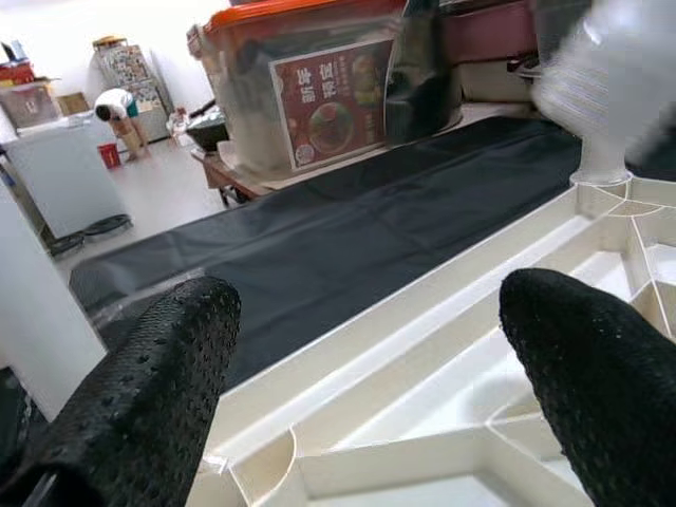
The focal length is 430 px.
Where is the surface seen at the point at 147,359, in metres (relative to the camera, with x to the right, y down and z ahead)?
(-0.030, 0.016, 0.065)

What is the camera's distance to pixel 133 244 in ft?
2.174

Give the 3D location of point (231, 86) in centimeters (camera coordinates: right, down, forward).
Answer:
(-20.0, -30.2, 77.0)

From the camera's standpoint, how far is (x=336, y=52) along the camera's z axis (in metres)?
0.754

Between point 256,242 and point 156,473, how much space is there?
1.695ft

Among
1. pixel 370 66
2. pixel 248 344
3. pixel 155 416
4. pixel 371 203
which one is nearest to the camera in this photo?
pixel 155 416

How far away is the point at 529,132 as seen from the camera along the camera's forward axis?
731 millimetres

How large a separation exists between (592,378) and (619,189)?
16.37 inches

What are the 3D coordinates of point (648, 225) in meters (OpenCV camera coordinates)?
(0.263, -0.024, 0.367)

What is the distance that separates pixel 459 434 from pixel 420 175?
0.490 metres

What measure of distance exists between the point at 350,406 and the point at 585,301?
0.194 metres

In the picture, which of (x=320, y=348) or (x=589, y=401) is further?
(x=320, y=348)

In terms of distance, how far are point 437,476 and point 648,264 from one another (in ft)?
0.730

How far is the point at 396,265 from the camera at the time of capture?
0.441 m

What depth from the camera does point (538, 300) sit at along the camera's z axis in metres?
0.086

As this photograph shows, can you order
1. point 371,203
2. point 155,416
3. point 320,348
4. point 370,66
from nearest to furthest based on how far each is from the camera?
point 155,416
point 320,348
point 371,203
point 370,66

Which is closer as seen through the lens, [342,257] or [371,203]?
[342,257]

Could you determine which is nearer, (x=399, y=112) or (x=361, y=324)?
(x=361, y=324)

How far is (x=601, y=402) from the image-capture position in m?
0.066

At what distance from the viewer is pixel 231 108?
0.817m

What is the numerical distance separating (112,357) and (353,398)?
20.0 cm

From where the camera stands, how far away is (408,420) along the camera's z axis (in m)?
0.242

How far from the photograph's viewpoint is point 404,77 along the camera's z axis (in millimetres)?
814
